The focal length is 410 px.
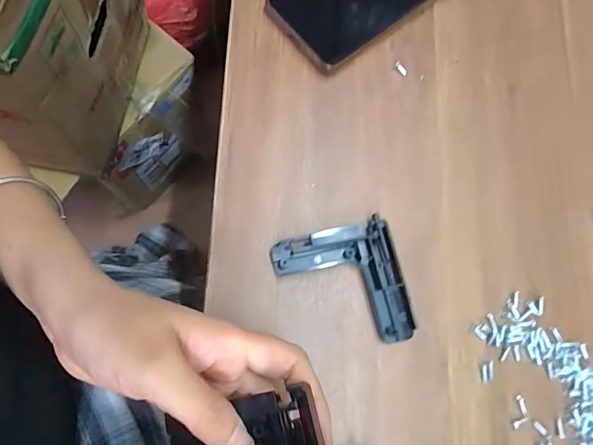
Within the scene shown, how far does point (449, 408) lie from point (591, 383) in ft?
0.294

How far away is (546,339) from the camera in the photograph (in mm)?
272

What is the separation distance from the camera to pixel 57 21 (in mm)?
420

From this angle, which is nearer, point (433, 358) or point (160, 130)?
point (433, 358)

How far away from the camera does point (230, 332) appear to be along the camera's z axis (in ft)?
0.607

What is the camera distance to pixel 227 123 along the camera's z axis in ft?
0.927

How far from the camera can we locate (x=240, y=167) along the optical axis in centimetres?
27.9

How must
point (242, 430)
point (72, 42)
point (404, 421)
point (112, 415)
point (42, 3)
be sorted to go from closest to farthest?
1. point (242, 430)
2. point (404, 421)
3. point (112, 415)
4. point (42, 3)
5. point (72, 42)

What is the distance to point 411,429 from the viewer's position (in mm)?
252

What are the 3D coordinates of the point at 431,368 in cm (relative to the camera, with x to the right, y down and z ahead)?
(8.3, 9.0, 26.2)

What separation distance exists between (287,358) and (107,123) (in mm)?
544

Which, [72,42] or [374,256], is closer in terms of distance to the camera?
[374,256]

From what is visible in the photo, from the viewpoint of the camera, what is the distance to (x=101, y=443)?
324 mm

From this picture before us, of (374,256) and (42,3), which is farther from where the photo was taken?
(42,3)

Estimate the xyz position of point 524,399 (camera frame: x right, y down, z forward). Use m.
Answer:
(0.138, 0.107, 0.263)

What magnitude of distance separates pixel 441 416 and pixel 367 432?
0.046 m

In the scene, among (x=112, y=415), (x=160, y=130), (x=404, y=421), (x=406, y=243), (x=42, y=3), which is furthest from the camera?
(x=160, y=130)

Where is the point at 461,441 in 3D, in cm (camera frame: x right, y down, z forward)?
(9.7, 13.0, 25.3)

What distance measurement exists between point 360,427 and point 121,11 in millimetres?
609

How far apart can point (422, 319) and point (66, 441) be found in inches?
9.51

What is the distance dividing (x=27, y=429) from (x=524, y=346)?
298 mm

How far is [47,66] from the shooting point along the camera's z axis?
0.426 meters

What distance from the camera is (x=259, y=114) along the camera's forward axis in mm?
291
